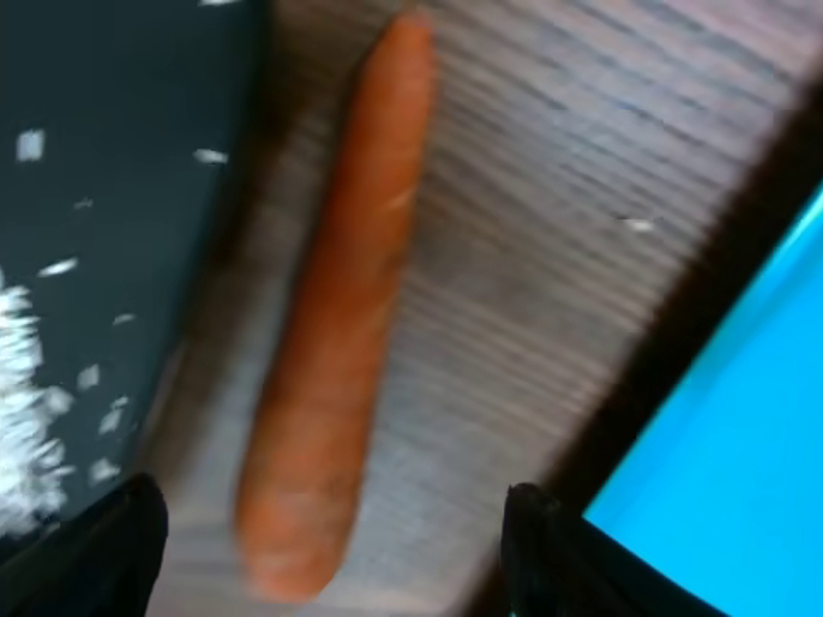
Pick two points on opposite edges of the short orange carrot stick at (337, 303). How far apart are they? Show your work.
Physical span ≈ 2.4 cm
Opposite edges: (292, 295), (393, 314)
Apparent span = √((393 - 292)² + (314 - 295)²) = 103 px
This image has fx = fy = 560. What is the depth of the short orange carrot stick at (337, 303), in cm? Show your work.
Distance from the camera = focal length × physical span / apparent span = 560 × 2.4 / 103 = 13.0 cm
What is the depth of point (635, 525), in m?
0.134
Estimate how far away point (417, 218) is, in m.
0.124
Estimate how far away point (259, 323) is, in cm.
13.6
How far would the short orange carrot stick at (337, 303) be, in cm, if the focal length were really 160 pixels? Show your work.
Distance from the camera = focal length × physical span / apparent span = 160 × 2.4 / 103 = 3.7 cm
